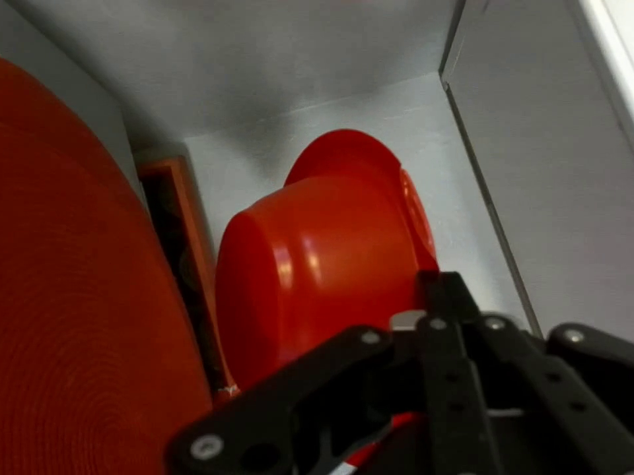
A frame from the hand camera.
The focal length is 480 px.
How far do you reckon point (373, 95) is from the bowl at (325, 263)? Use a full sentence.
Answer: distance from point (373, 95) to the bowl at (325, 263) is roughly 49.6 centimeters
which of point (529, 35) and the bowl at (325, 263) does the camera see from farther away
Use a full sentence.
Answer: Between point (529, 35) and the bowl at (325, 263), the more distant from the lens is point (529, 35).
Is distance camera to point (612, 318) smaller than 20 centimeters? Return a boolean.
Answer: False
What distance separates point (593, 345) from point (89, 365)? Use a full sentence.
Answer: Measured point to point, point (593, 345) and point (89, 365) are 25.3 centimeters apart.
How far is point (373, 95) from where the picture was taken? Use a full sentence.
Answer: The distance from the camera to point (373, 95) is 62.3 centimeters.
I'm trying to figure out if point (89, 365) or point (593, 345) is closer to the camera. Which? Use a full sentence.
Answer: Of point (593, 345) and point (89, 365), the one nearer the lens is point (593, 345).
